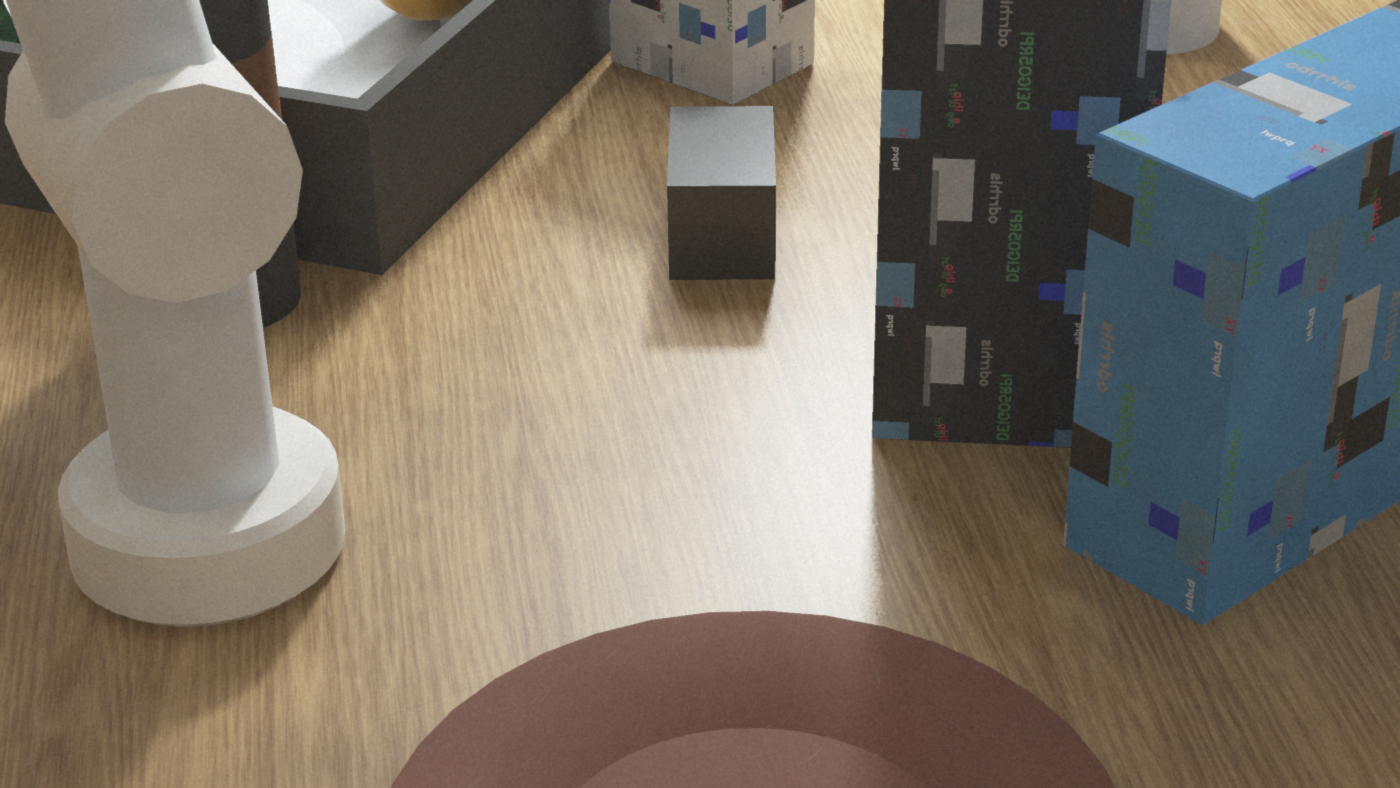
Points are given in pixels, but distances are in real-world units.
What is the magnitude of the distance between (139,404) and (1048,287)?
315 mm

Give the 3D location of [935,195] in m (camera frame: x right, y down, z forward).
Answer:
(0.082, -0.069, 0.855)

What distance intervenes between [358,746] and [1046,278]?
0.291 metres

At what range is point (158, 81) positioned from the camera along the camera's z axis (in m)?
0.730

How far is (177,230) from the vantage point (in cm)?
74.8

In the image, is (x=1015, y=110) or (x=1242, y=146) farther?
(x=1015, y=110)

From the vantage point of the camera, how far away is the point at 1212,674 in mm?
791

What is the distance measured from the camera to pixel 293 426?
2.816ft

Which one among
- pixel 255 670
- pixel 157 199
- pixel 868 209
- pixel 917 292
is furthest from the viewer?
pixel 868 209

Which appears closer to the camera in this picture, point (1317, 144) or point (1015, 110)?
point (1317, 144)

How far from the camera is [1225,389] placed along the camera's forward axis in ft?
2.508

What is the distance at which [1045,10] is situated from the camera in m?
0.814

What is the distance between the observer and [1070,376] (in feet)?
2.910

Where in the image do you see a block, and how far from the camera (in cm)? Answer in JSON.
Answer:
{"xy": [721, 193], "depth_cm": 99.3}

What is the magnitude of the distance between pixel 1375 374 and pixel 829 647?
20.7 cm

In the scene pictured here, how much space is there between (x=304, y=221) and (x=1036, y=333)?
0.322 metres

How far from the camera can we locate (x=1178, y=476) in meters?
0.795

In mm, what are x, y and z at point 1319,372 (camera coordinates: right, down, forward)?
(200, -7, 796)
